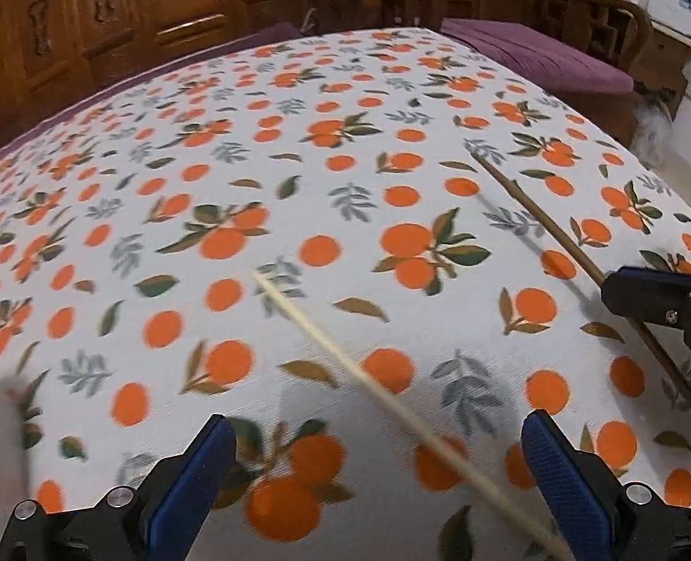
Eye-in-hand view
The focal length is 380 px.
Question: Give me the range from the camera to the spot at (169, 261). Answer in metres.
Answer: 0.199 metres

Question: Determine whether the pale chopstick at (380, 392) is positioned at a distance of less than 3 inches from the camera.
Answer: no

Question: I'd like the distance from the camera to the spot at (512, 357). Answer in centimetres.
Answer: 14.9 centimetres

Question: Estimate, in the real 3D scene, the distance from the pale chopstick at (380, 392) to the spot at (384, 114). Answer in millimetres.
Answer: 234 millimetres

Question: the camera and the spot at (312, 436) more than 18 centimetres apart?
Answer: no

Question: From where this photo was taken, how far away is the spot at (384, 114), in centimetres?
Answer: 29.1 centimetres

